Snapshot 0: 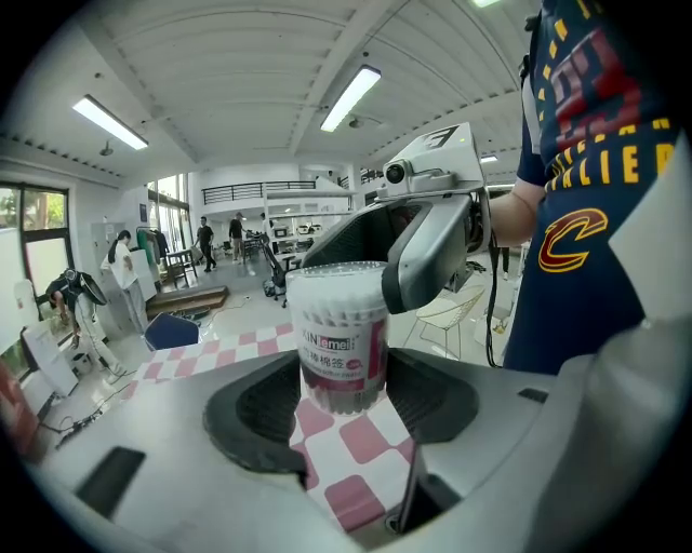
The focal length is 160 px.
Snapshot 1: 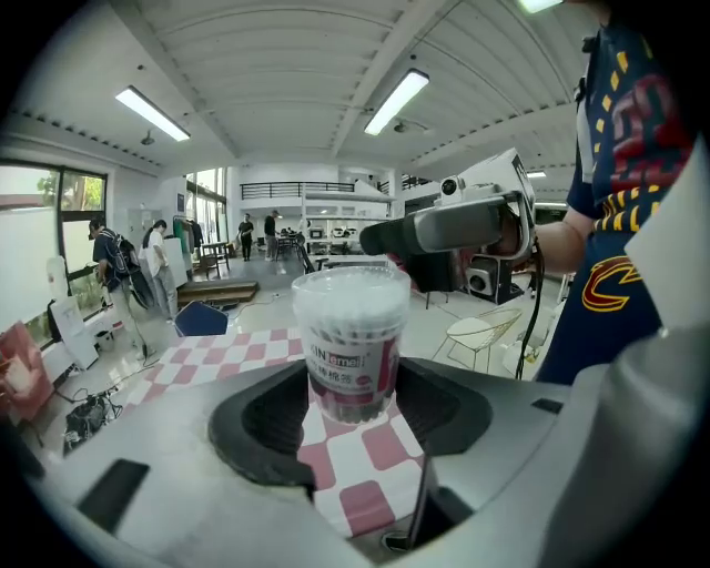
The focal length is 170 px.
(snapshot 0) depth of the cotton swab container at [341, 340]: 2.6 inches.
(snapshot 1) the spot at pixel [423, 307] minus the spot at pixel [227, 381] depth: 101.5 inches.
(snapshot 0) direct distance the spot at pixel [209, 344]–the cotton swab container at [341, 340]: 26.0 inches.
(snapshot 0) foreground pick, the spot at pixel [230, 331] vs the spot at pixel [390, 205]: The spot at pixel [390, 205].
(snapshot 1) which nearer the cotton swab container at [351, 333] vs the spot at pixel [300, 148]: The cotton swab container at [351, 333].
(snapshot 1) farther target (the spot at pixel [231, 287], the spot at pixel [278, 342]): The spot at pixel [231, 287].
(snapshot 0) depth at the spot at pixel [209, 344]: 18.1 inches.
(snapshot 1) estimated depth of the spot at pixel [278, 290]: 126.4 inches.
